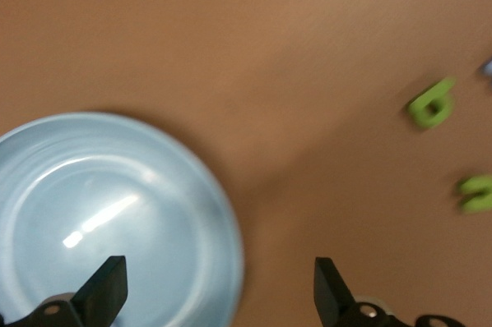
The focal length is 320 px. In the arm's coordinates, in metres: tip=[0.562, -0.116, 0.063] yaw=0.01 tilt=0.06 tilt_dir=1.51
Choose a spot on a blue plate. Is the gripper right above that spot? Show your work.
Blue plate: pixel (77, 188)
Spot straight below the gripper: (224, 245)
Error right in the picture: about -0.105 m
Error up in the picture: about 0.039 m
Picture right, in the arm's axes = (cos(yaw), sin(yaw)) = (cos(0.01), sin(0.01)) = (1.000, 0.010)
Picture up, in the arm's axes = (-sin(yaw), cos(yaw)) = (-0.010, 1.000)
Move = error right * picture right + error up * picture up = -0.105 * (1.000, 0.010) + 0.039 * (-0.010, 1.000) = (-0.105, 0.038) m
New position = tip + move = (0.562, -0.116) + (-0.105, 0.038) = (0.457, -0.078) m
Distance to move = sqrt((-0.105)^2 + 0.038^2) = 0.112 m
Lined up (within 0.02 m)? 0.112 >= 0.02, so no
